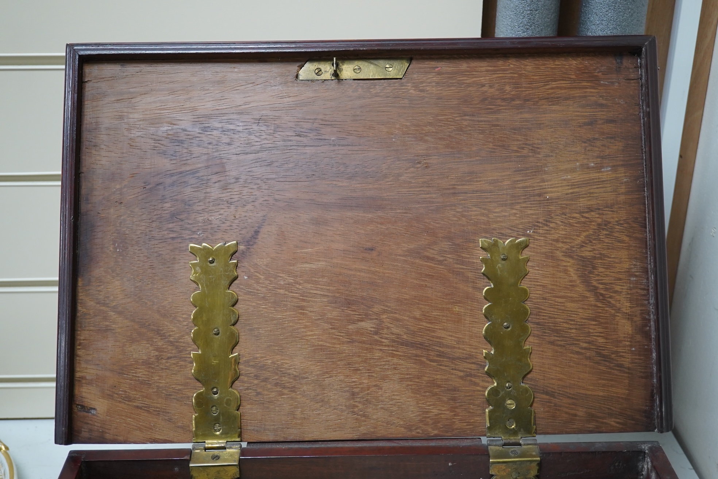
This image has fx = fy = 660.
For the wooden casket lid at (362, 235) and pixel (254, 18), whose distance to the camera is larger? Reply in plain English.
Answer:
I think pixel (254, 18).
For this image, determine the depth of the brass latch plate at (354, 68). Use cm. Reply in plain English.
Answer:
The depth is 50.3 centimeters.
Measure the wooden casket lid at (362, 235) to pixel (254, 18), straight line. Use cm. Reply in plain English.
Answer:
Looks like 25.9 centimeters.
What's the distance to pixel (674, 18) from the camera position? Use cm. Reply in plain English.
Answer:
The camera is 63.8 centimeters from pixel (674, 18).
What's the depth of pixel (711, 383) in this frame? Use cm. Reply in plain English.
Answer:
I'd say 54.4 centimeters.
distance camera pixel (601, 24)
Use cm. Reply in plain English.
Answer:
58.6 centimeters, roughly.
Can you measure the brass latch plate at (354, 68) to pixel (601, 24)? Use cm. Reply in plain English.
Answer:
Close to 24.3 centimeters.
